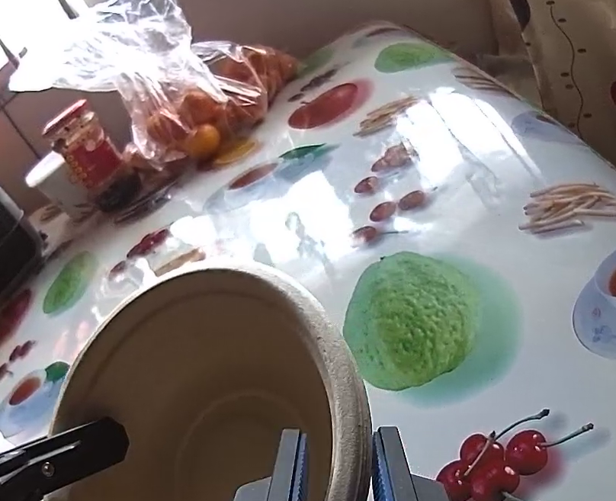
Operator: Depth reading at the spot at pixel (80, 315)? In centimeters, please.
Robot: approximately 39.4 centimeters
Operator: Camera-wise, the spot at pixel (364, 467) or the spot at pixel (364, 105), which is closer?
Robot: the spot at pixel (364, 467)
Operator: I'd like to know the distance between the spot at pixel (585, 380) and the spot at pixel (364, 467). In centimeters, please.
Robot: approximately 11.9 centimeters
Operator: distance camera the spot at pixel (441, 409)
In centimeters, please.
Robot: approximately 19.0 centimeters
Operator: By how much does the camera's distance to the spot at pixel (418, 278) exceed its distance to the spot at pixel (585, 380)? In centimeters, please.
Robot: approximately 8.7 centimeters
Operator: Estimate how far from the lens the spot at pixel (411, 438) is. In centimeters, please.
Robot: approximately 18.6 centimeters
